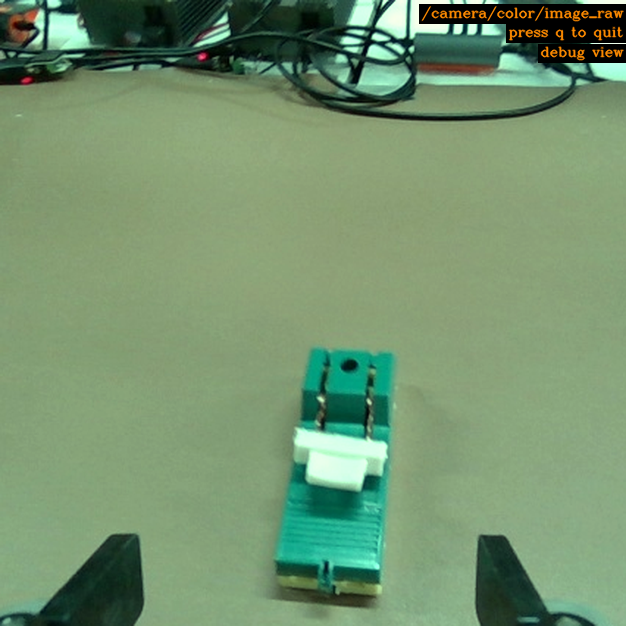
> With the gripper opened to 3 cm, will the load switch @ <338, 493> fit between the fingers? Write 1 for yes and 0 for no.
0
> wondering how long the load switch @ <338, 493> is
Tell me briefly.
It's about 10.8 cm long.
